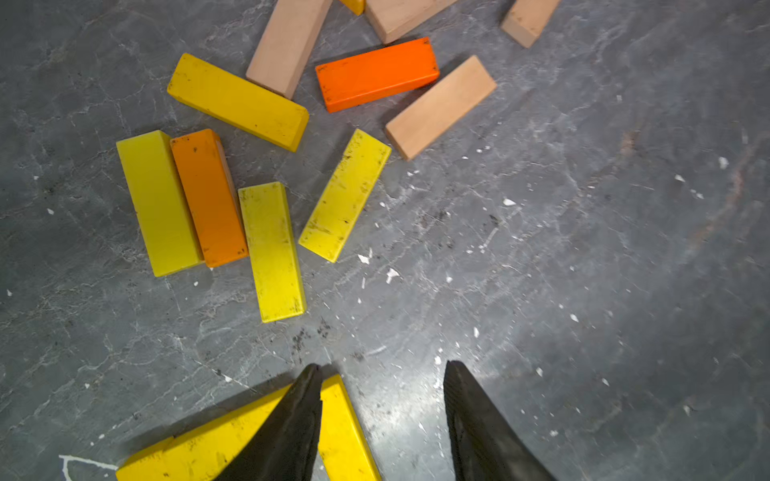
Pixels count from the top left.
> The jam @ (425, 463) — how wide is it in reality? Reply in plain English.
No jam in view, so I can't say.
> Do you know how wide the loose block @ (270, 250) is? Reply in plain English.
Edge to edge, the loose block @ (270, 250) spans 1.3 in.
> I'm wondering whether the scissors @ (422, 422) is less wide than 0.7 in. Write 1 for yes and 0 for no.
I don't see any scissors in this image.
